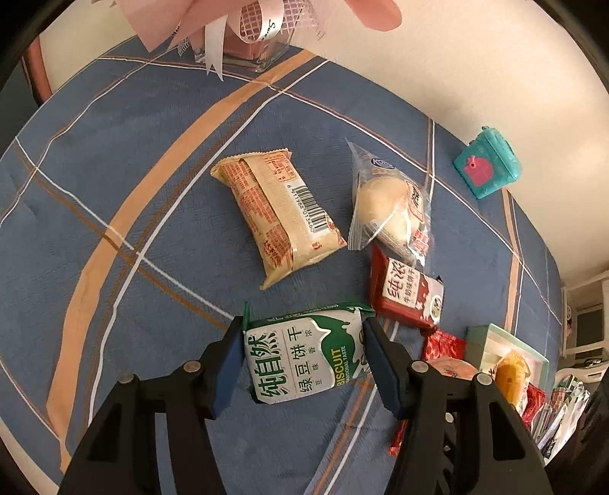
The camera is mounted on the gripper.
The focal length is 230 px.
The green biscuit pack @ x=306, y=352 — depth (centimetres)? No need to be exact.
10

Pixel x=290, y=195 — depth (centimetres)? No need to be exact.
14

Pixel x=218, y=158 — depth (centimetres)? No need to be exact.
17

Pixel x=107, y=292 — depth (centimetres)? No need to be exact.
12

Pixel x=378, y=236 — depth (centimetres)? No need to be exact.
16

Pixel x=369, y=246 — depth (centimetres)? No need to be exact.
19

